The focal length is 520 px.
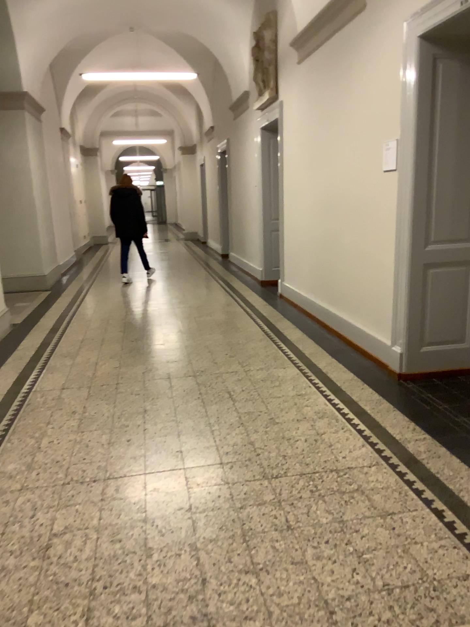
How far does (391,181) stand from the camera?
366 cm

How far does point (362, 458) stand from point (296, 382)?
118 cm

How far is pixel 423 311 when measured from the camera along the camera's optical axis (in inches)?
148

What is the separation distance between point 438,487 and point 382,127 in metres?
2.57

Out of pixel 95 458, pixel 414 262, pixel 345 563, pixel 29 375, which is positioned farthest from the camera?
pixel 29 375

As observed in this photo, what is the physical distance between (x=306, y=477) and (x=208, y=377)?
159 cm

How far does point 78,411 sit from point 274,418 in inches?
51.8

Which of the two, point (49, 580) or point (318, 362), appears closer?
point (49, 580)

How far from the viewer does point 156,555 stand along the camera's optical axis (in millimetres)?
2031

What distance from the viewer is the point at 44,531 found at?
2211 millimetres

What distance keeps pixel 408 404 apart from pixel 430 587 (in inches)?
66.3

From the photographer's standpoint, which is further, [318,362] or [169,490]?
[318,362]

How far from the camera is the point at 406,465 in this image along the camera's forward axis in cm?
262

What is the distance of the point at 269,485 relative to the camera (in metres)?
2.51

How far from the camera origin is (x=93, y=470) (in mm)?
2701

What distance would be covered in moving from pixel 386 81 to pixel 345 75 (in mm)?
849

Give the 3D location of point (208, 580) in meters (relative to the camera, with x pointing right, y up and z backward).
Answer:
(-0.09, -1.00, -1.89)

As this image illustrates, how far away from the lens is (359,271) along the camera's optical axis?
14.7 feet

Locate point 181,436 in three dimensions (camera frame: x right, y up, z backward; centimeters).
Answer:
(-31, -76, -306)

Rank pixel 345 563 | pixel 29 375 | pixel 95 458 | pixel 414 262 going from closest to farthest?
pixel 345 563, pixel 95 458, pixel 414 262, pixel 29 375

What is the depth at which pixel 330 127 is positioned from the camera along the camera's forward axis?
4.80m

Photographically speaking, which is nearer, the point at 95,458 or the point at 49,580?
the point at 49,580

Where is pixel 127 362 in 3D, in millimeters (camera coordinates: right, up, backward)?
(-923, -483, -4477)
